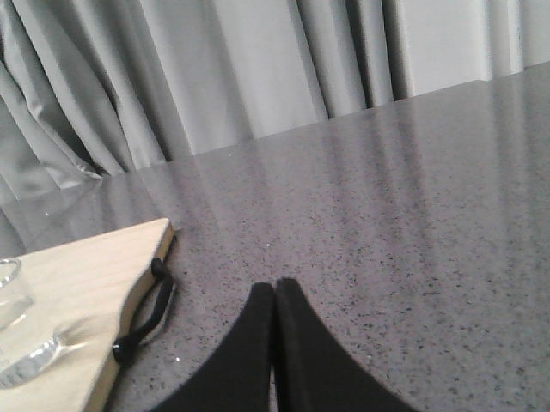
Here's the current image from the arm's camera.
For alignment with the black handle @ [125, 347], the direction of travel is left.
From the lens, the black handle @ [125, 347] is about twenty-six centimetres away.
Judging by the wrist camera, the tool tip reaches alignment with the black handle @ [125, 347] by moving down.
